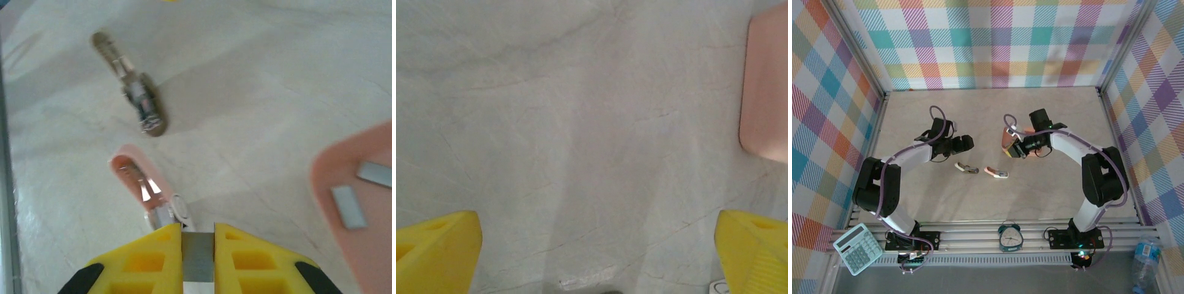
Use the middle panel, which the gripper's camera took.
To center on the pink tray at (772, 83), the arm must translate right.
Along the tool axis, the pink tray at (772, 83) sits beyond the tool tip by 13.1 centimeters.
